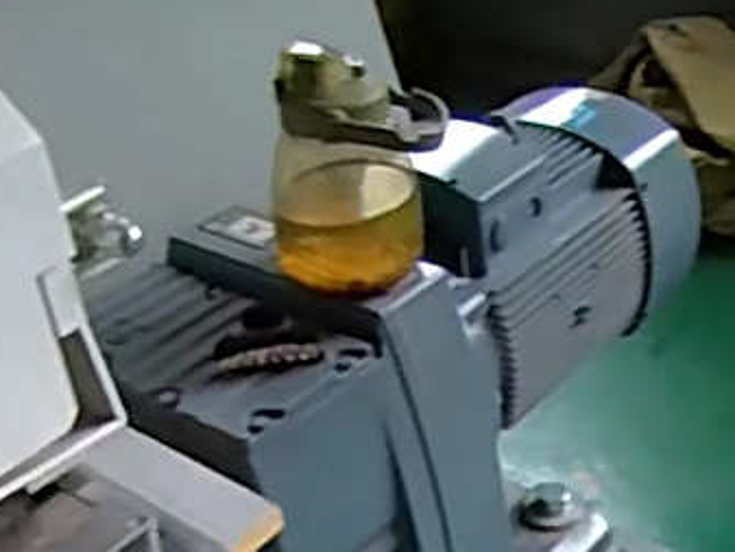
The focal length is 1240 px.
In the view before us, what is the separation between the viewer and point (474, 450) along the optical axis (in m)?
1.024

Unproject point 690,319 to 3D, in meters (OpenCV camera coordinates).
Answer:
(0.604, 0.081, 2.295)

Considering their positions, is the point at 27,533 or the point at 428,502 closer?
the point at 27,533

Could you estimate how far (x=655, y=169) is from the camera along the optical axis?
3.987 ft

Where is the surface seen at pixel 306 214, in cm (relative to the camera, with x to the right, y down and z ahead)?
(-4.6, -4.7, 95.2)

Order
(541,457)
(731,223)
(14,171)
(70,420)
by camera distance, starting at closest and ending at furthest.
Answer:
1. (14,171)
2. (70,420)
3. (541,457)
4. (731,223)

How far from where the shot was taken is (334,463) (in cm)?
91.2

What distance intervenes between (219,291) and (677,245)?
497 mm

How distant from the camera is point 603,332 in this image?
1193mm

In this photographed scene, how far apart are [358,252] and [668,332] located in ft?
4.593

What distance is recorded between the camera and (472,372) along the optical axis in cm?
101.2

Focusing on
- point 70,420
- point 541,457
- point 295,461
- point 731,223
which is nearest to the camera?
point 70,420

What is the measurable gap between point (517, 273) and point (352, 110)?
26.5cm

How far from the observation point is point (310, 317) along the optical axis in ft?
3.307

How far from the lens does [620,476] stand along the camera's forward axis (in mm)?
2203

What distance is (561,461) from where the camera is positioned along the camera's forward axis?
2194 millimetres

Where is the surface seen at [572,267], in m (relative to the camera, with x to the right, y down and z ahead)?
(0.191, -0.008, 1.147)

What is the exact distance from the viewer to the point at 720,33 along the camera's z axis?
2.645 metres

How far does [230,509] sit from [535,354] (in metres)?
0.369

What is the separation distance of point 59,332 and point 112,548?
0.552 ft

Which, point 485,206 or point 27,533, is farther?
point 485,206

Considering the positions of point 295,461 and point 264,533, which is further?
point 295,461
